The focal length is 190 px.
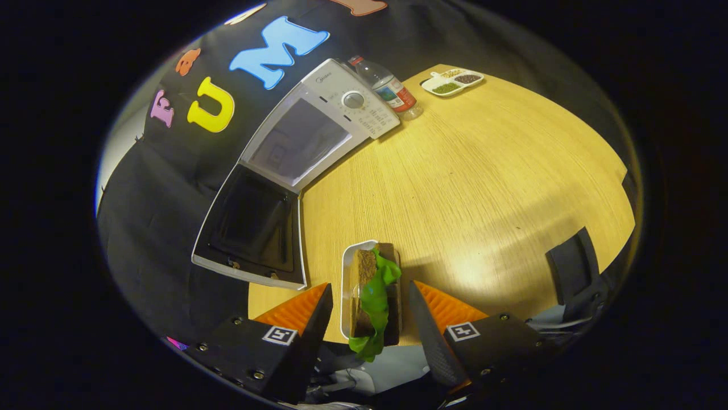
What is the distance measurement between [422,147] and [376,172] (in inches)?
4.19

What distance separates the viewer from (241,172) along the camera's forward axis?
1.274 ft

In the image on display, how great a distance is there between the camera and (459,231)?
0.692 ft

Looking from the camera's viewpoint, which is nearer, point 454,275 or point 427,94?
point 454,275

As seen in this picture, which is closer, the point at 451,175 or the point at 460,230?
the point at 460,230

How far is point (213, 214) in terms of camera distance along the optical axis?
0.848 feet

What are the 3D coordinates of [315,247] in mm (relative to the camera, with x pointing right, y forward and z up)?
(-121, 402, -90)

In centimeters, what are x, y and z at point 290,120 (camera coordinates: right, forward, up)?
(-17.9, 34.9, 24.0)

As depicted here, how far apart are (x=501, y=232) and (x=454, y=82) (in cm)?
40.1

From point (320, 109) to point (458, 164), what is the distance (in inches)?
12.06

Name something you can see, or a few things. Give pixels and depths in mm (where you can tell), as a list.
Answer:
- microwave (318,122): 372 mm
- divided dish (453,82): 302 mm
- shallow white tray (345,285)
- wooden worktop (483,188): 208 mm
- plastic bottle (390,88): 288 mm

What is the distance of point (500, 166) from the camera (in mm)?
198

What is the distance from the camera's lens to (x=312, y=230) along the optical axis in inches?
17.27

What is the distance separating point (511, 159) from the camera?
0.616 feet

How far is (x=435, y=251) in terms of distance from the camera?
0.22 meters

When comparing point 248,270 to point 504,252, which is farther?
point 248,270

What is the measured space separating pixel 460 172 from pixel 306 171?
41.6 centimetres

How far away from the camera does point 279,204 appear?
0.45m
